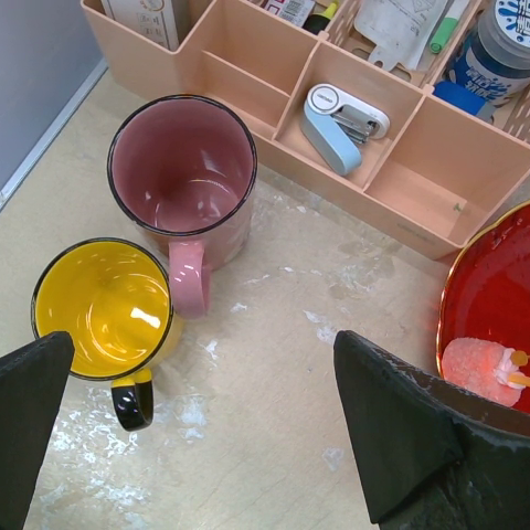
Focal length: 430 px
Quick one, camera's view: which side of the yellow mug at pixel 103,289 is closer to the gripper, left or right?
right
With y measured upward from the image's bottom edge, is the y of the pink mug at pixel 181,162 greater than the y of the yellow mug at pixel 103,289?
yes
